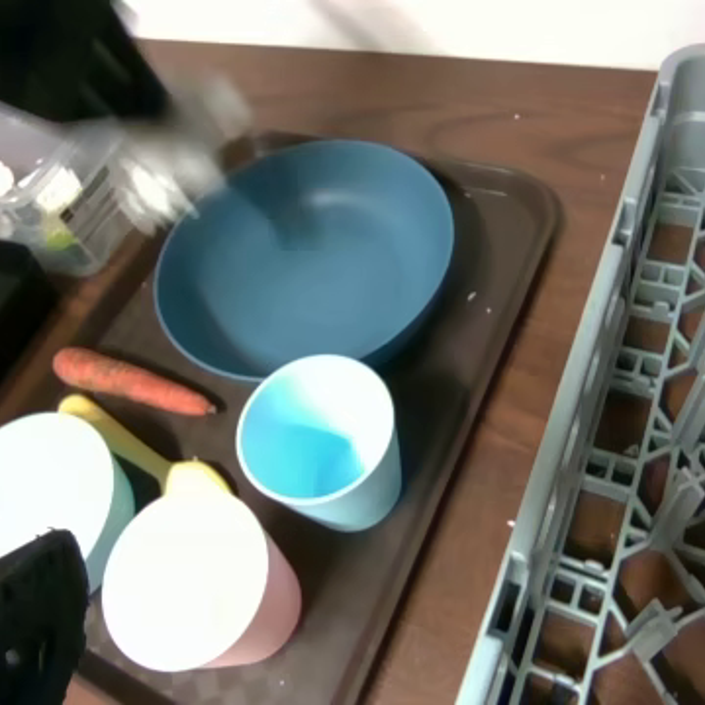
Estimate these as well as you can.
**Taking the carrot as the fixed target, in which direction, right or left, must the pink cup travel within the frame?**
left

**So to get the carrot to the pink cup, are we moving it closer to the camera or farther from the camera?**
closer

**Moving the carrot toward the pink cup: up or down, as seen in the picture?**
down

